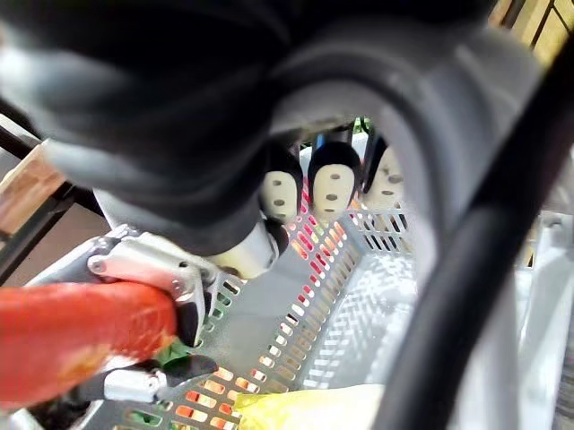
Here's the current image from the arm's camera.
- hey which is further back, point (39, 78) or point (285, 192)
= point (285, 192)
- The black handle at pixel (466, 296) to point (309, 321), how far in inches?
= 12.3
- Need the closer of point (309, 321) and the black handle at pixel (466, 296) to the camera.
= black handle at pixel (466, 296)
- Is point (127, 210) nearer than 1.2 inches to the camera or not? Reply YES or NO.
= NO
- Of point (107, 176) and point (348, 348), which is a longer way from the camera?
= point (348, 348)
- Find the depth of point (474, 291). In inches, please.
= 2.0
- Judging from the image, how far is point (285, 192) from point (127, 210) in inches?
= 1.9
